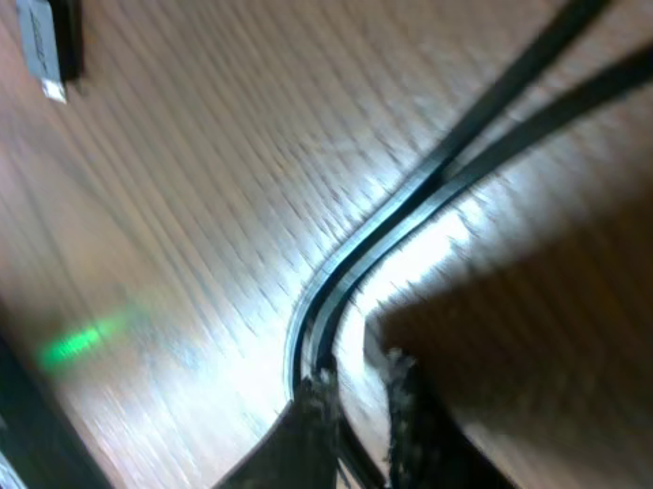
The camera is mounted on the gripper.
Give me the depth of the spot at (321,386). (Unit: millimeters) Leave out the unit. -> 79
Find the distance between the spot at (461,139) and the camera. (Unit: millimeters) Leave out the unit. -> 71
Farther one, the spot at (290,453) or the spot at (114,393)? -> spot at (114,393)
